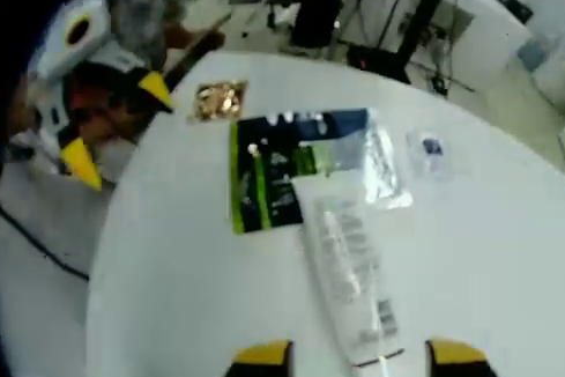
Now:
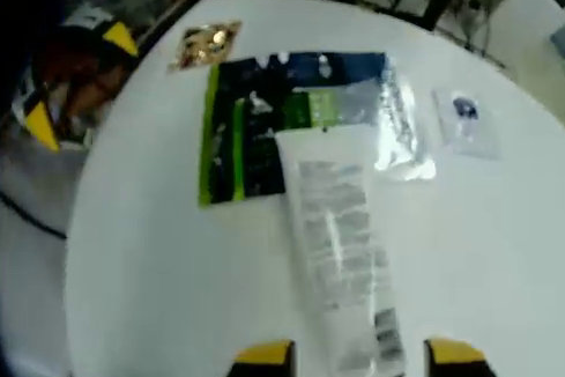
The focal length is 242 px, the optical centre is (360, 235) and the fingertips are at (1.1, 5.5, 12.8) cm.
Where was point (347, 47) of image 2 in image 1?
[336, 105]
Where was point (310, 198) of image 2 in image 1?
[323, 226]
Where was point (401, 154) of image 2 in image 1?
[384, 189]
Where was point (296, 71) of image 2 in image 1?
[300, 128]
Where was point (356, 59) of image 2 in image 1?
[344, 116]
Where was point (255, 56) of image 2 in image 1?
[266, 115]
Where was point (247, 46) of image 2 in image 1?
[257, 106]
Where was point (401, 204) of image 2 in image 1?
[388, 226]
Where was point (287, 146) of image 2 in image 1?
[301, 188]
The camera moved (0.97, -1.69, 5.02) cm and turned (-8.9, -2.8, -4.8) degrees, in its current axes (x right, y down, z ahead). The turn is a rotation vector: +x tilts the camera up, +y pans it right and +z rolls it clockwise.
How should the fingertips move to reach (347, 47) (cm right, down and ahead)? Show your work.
Same point in image 1: (336, 105)
Lens distortion: too large to triangulate
Estimated depth ≈ 15.8 cm
Right of the camera ≈ -1.1 cm
Down from the camera ≈ -15.7 cm
Offset = (right, down, depth) - fingertips = (-1.1, -15.7, 15.8) - (1.1, 5.5, 12.8) = (-2.2, -21.2, 3.0) cm
Would closing now pinch that exact spot? no
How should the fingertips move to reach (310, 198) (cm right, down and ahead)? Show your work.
Same point in image 1: (323, 226)
Lens distortion: small
Corrected for the turn = (323, 226) rotated by (8.9, 2.8, 4.8) degrees = (337, 185)
Shift in x = 337 - 310 = 27 px
Pixels from centre = 337 - 360 = -23 px
Depth = (focal length · move right - pixels from centre · move ahead) / shift = (242 · 0.97 - (-23) · 5.02) / 27 = (234.74 - (-115.46)) / 27 = 350.2 / 27 = 13.0 cm
Right of the camera = (x - centre x) · depth / focal length = (310 - 360) · 13.0 / 242 = -2.7 cm
Down from the camera = (y - centre y) · depth / focal length = (198 - 235) · 13.0 / 242 = -2.0 cm
Offset = (right, down, depth) - fingertips = (-2.7, -2.0, 13.0) - (1.1, 5.5, 12.8) = (-3.8, -7.5, 0.2) cm
Would closing now pinch that exact spot? no
